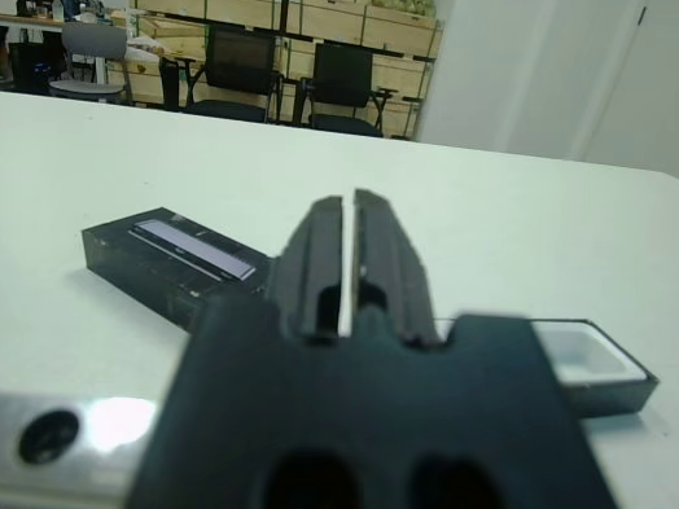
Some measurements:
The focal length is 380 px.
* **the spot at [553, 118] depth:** 3026 millimetres.
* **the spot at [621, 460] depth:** 183 millimetres.
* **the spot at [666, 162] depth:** 2405 millimetres.
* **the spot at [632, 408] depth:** 206 millimetres.
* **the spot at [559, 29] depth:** 2731 millimetres.
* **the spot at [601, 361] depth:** 208 millimetres.
